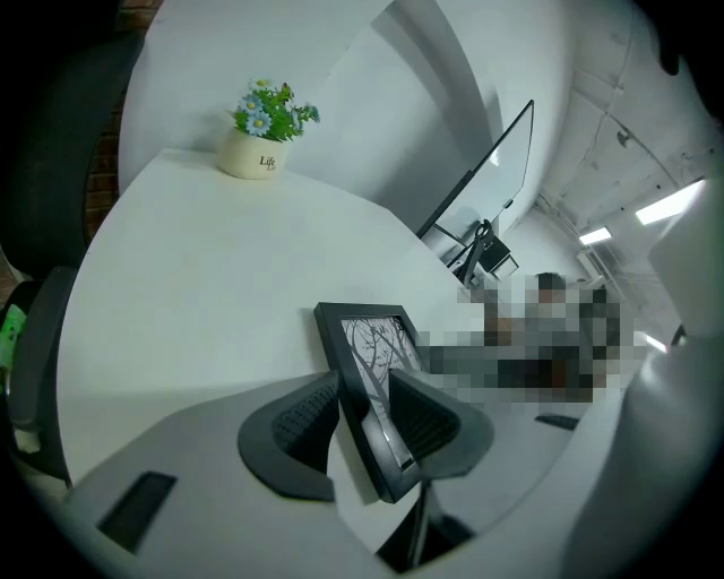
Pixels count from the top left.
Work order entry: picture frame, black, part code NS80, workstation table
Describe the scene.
A gripper reaches over a white table toward a black picture frame showing bare trees. A flower pot stands near the far edge of the table, with a dark chair at the left. In the background are a screen, bright ceiling lights and a pixelated area.
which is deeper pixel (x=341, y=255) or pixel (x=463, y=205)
pixel (x=463, y=205)
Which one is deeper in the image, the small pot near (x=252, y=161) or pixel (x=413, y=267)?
pixel (x=413, y=267)
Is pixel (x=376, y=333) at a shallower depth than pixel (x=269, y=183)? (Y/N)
Y
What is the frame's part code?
The frame's part code is NS80.
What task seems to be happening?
Grasping a picture frame
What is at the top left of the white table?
It is a cream pot holding blue flowers with green leaves.
